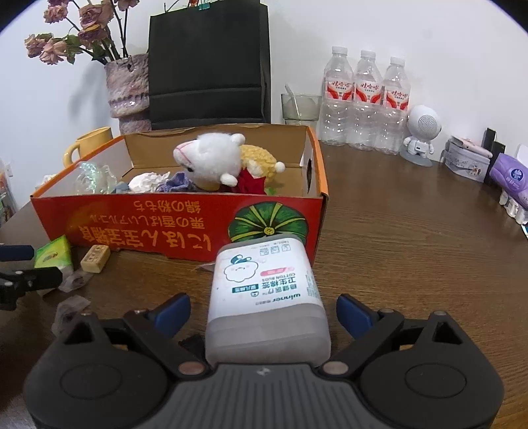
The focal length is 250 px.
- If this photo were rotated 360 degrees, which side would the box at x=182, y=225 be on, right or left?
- Left
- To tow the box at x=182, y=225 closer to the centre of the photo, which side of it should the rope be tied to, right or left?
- Right
